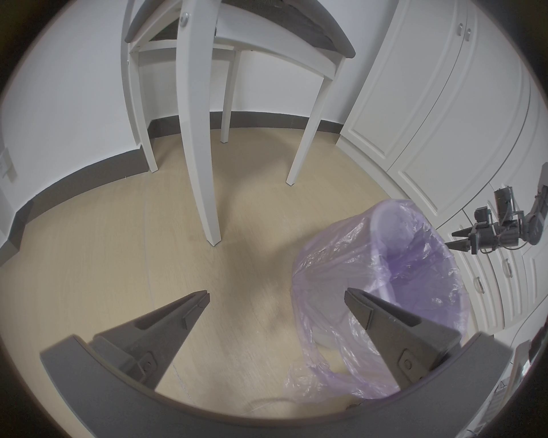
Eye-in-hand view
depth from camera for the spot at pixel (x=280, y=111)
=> 29.9 inches.
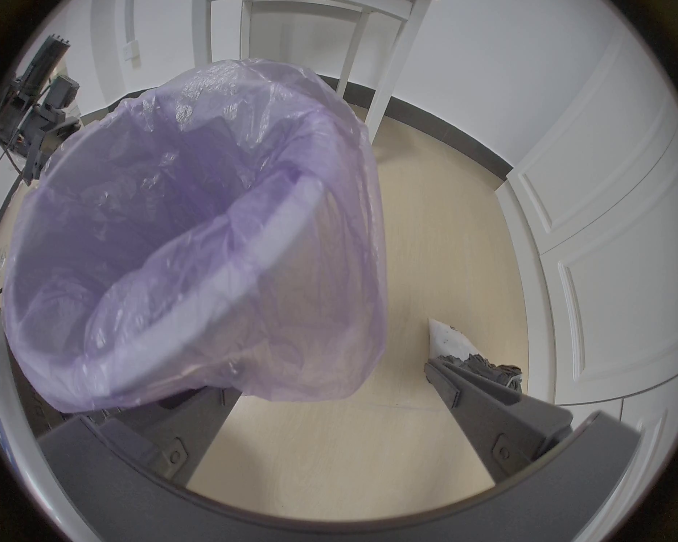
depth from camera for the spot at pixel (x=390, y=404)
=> 9.7 inches.
